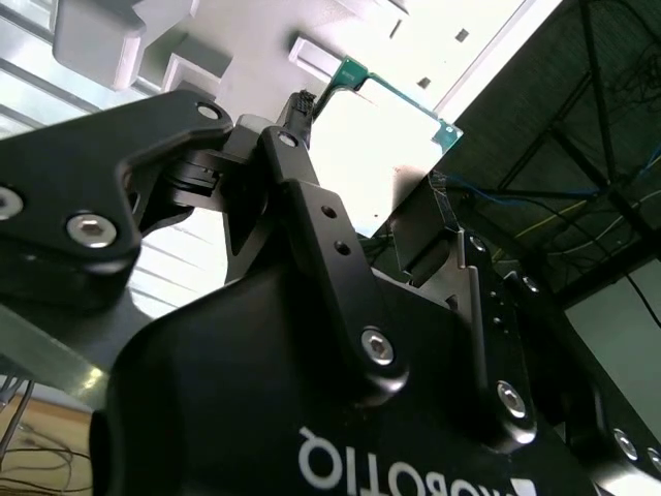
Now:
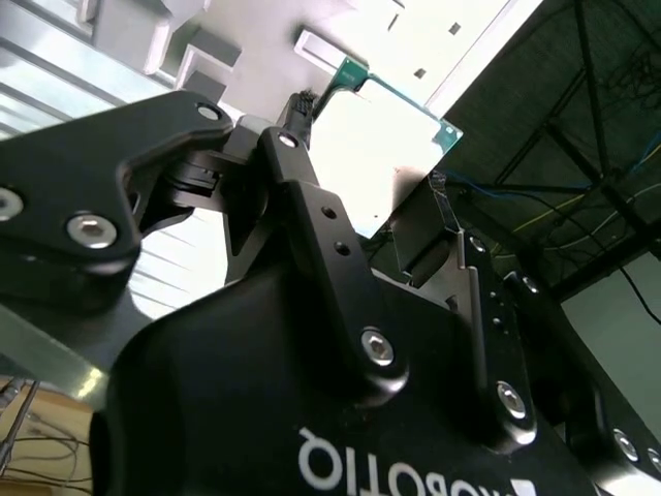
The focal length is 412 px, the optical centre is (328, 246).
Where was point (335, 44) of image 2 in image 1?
[332, 52]
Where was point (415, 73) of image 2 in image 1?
[419, 83]
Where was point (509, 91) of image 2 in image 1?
[513, 94]
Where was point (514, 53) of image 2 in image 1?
[519, 56]
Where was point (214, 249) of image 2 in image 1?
[206, 265]
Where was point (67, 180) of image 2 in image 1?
on the gripper
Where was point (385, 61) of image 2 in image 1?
[387, 70]
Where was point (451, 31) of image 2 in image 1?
[458, 38]
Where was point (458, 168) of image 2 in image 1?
[460, 173]
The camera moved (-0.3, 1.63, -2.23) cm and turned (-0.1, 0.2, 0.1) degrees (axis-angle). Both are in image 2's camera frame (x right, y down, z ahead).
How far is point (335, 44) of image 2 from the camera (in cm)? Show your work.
Same point in image 1: (332, 52)
Lens distortion: small
Without the rotation = (332, 52) rotated by (0.1, -0.2, -0.1) degrees = (330, 51)
Disparity in y = 51 - 44 = 7 px, too small to triangulate
Depth by eye ≈ 30.7 cm
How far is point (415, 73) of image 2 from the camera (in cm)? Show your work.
Same point in image 1: (419, 83)
Lens distortion: small
Without the rotation = (419, 83) rotated by (0.1, -0.2, -0.1) degrees = (417, 82)
Disparity in y = 82 - 73 = 9 px, too small to triangulate
Depth by eye ≈ 33.4 cm
